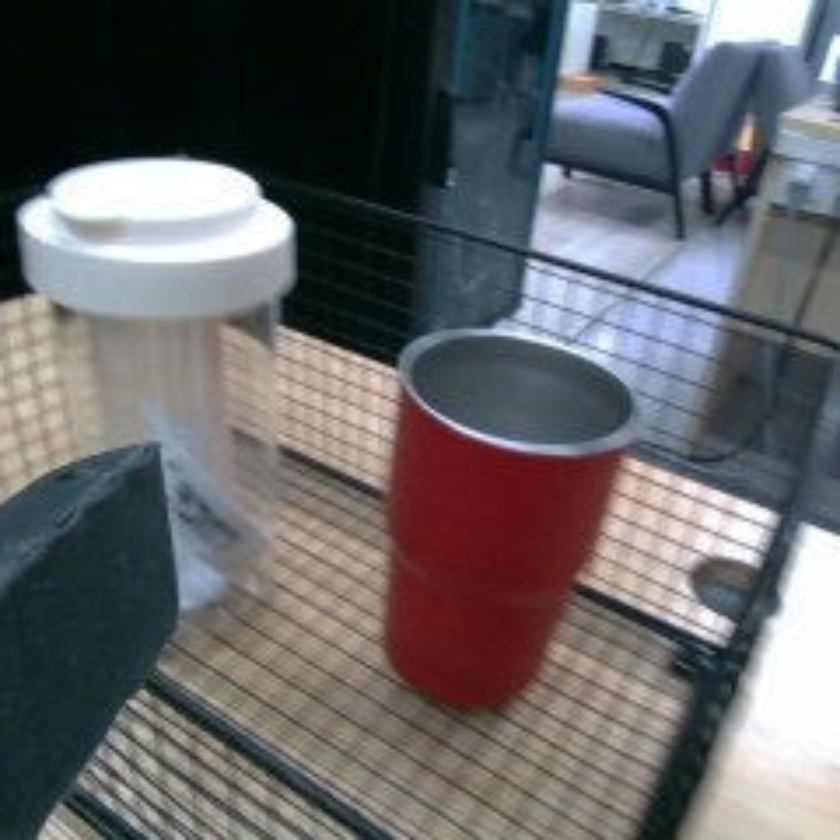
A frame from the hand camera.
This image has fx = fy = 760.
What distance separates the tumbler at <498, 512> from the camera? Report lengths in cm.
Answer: about 24.0 centimetres
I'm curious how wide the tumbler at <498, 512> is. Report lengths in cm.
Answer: about 7.4 centimetres
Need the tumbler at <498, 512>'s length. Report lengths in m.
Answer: about 0.147 metres
